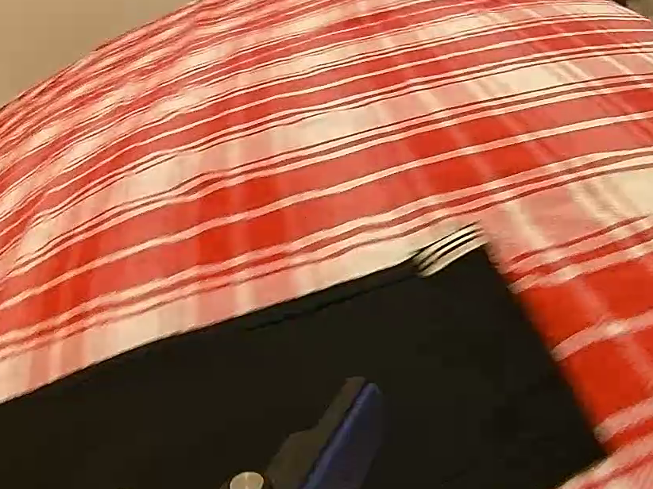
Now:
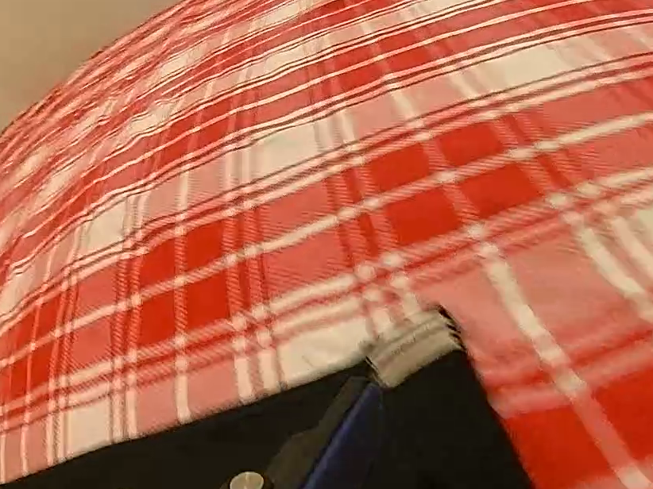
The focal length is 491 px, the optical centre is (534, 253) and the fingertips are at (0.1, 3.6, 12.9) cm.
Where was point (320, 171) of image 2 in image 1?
[364, 143]
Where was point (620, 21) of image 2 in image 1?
[600, 51]
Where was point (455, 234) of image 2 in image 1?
[478, 186]
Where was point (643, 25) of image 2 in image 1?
[619, 55]
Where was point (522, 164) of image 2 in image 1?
[526, 145]
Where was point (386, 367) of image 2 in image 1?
[430, 261]
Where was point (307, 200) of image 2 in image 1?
[356, 162]
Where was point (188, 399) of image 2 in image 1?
[249, 298]
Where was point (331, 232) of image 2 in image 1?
[379, 183]
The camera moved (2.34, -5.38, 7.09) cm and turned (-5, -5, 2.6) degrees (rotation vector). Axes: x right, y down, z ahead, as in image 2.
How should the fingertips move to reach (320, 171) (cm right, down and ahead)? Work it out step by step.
Match in image 1: (364, 143)
Lens distortion: significant, but it mostly cancels in the depth
Corrected for the turn = (364, 143) rotated by (5, 5, -2.6) degrees = (402, 107)
Parallax in x = 402 - 320 = 82 px
Pixels from centre = 402 - 534 = -132 px
Depth = (focal length × move right - pixels from centre × move ahead) / parallax = (491 × 2.34 - (-132) × 7.09) / 82 = (1148.94 - (-935.88)) / 82 = 2084.82 / 82 = 25.4 cm
Right of the camera ≈ -12.0 cm
Down from the camera ≈ -4.6 cm
Offset = (right, down, depth) - fingertips = (-12.0, -4.6, 25.4) - (0.1, 3.6, 12.9) = (-12.1, -8.2, 12.5) cm
Is that point where the fingertips would close? no
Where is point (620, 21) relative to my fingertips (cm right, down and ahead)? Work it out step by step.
Match in image 1: (600, 51)
Lens distortion: too large to triangulate
Depth ≈ 30.2 cm
Right of the camera ≈ 5.9 cm
Down from the camera ≈ -15.7 cm
Offset = (right, down, depth) - fingertips = (5.9, -15.7, 30.2) - (0.1, 3.6, 12.9) = (5.8, -19.3, 17.3) cm
Is that point where the fingertips would close? no
